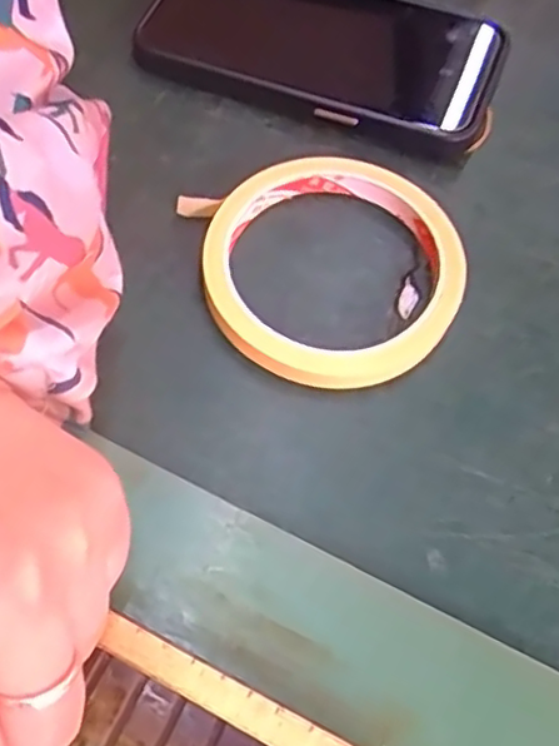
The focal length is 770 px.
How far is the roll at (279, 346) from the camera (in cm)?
28.5
